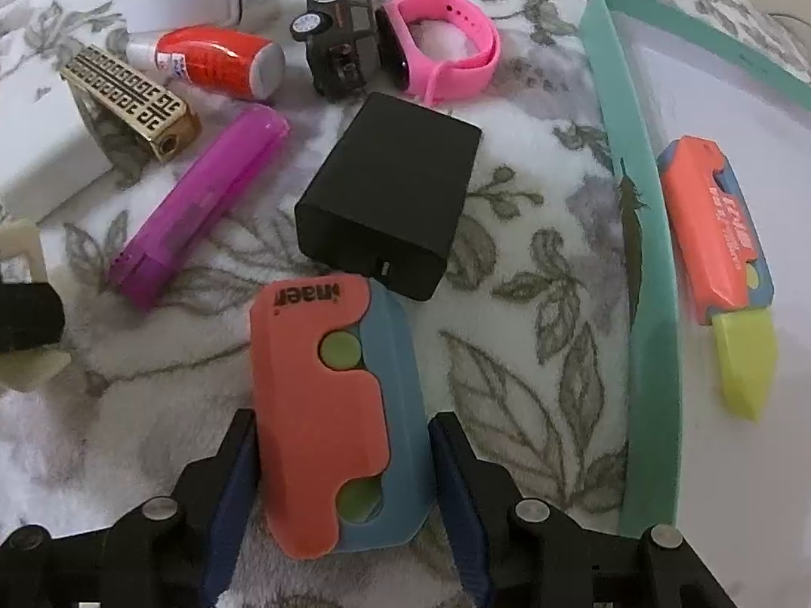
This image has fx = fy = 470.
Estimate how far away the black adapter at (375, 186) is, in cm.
12.4
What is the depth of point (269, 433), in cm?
10.5
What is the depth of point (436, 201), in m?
0.118
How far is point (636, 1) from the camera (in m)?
0.158
